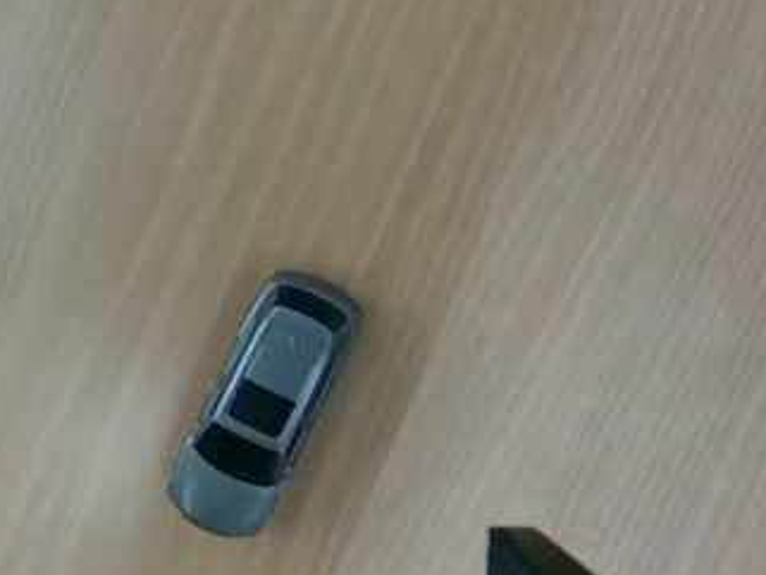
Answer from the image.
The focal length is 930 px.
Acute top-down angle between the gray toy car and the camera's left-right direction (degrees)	64
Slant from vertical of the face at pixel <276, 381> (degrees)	85
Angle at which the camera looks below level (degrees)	82
